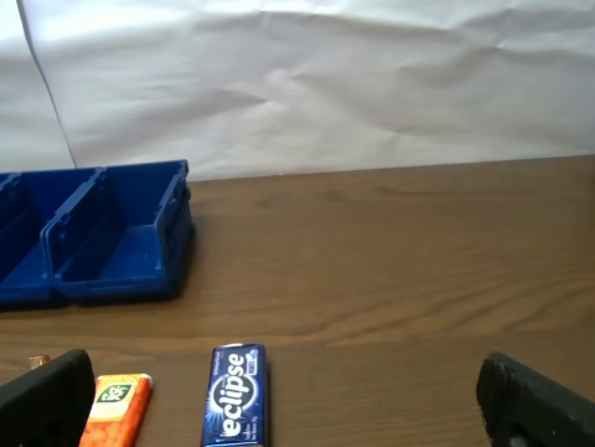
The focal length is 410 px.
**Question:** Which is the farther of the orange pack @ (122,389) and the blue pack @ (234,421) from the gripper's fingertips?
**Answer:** The orange pack

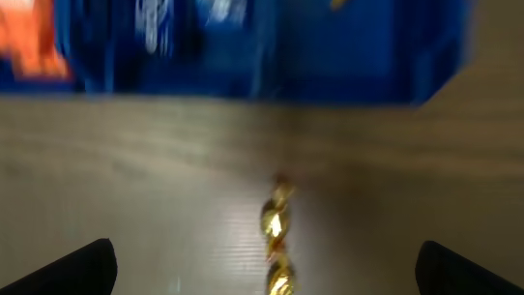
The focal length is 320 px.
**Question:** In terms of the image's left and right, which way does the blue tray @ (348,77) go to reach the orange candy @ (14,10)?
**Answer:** Left

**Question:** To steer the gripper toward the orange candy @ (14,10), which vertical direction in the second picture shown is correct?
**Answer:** Up

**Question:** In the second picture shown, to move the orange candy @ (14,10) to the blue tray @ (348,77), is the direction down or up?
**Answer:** Down

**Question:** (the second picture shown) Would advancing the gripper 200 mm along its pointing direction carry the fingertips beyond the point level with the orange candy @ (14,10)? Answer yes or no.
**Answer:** Yes

